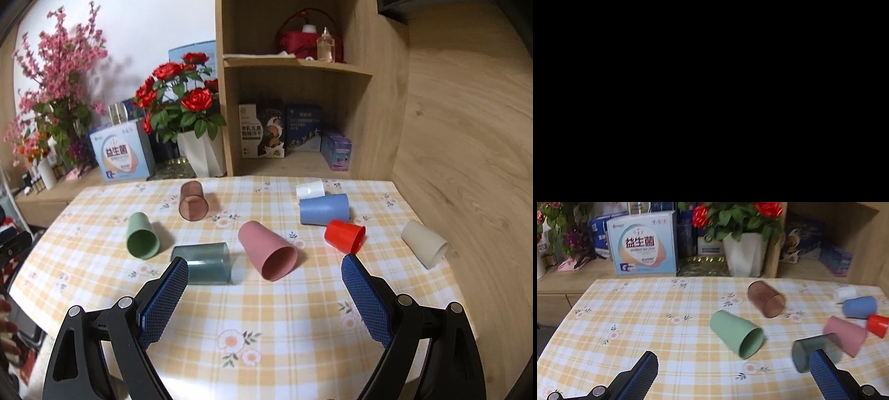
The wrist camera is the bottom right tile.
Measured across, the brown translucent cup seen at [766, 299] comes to 2.6 in.
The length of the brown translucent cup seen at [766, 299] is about 4.4 in.
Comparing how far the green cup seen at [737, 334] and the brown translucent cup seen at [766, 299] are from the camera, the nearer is the green cup.
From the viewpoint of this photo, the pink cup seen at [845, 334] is 14.4 in away.
